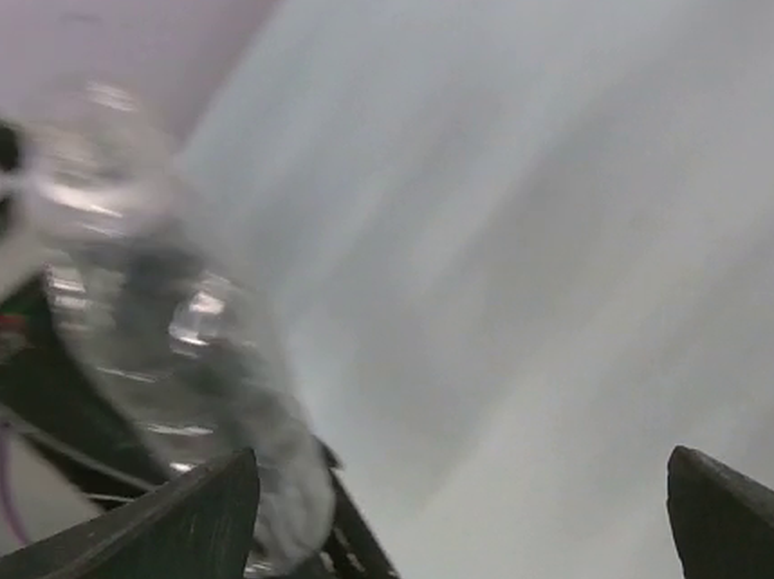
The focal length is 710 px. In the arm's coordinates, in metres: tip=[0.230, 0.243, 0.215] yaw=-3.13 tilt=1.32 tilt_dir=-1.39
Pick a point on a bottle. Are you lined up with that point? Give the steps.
Bottle: pixel (172, 336)
Going straight down, the gripper lands at: (727, 560)
Offset right in the image ~ -0.083 m
Offset up in the image ~ 0.045 m
Image right, in the arm's axes = (cos(yaw), sin(yaw)) = (cos(-3.13), sin(-3.13)) = (-1.000, -0.012)
Image up, in the arm's axes = (-sin(yaw), cos(yaw)) = (0.012, -1.000)
Move = offset right * image right + offset up * image up = -0.083 * (-1.000, -0.012) + 0.045 * (0.012, -1.000) = (0.084, -0.044) m
New position = tip + move = (0.230, 0.243) + (0.084, -0.044) = (0.314, 0.199) m
Length of the move = sqrt(0.084**2 + (-0.044)**2) = 0.095 m
Lined up (within 0.02 m)? 0.095 >= 0.02, so no
